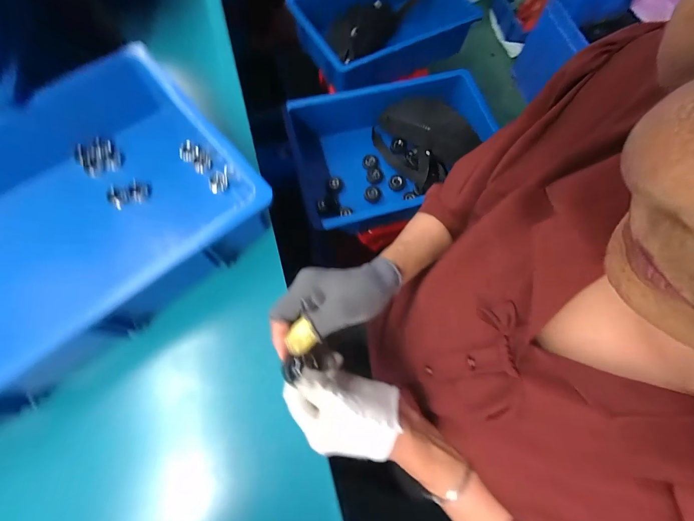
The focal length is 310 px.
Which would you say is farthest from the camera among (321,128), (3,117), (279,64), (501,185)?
(279,64)

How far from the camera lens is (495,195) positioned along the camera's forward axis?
306 mm

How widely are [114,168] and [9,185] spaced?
12.3 centimetres

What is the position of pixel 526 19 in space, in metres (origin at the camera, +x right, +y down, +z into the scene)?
(0.845, -1.133, 1.462)

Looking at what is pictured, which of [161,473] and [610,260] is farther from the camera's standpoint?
[161,473]

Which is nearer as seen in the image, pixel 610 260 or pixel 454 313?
pixel 610 260

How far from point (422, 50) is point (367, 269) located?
76.3cm

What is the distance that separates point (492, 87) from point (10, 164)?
5.331 feet

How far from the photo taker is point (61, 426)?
53.1 centimetres

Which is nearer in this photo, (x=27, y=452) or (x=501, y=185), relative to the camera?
(x=501, y=185)

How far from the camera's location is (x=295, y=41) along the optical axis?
1122 millimetres

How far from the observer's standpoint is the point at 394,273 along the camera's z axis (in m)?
0.348

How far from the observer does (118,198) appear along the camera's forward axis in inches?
16.81

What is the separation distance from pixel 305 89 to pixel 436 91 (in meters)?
0.803

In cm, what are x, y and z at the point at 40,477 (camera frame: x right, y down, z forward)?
(-47.9, 33.9, 48.5)

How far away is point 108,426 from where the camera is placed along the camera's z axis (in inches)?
22.17

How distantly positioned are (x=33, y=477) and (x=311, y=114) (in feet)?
2.647

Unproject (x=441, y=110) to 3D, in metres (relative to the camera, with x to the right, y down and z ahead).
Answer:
(0.213, -0.339, 0.701)

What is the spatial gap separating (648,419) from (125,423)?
737mm

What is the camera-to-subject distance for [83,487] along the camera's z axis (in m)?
0.494

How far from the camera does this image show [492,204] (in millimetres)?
312

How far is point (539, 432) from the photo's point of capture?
0.701 feet

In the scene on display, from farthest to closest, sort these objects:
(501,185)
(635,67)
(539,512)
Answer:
(501,185) > (539,512) > (635,67)
